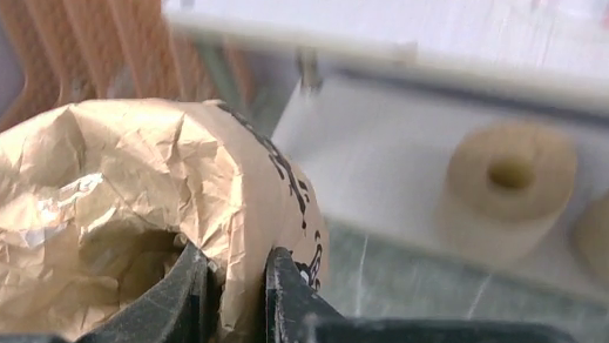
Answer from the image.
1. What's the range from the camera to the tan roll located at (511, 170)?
The tan roll located at (511, 170) has a depth from the camera of 42.3 cm.
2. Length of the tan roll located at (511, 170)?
A ruler laid along the tan roll located at (511, 170) would read about 14.6 cm.
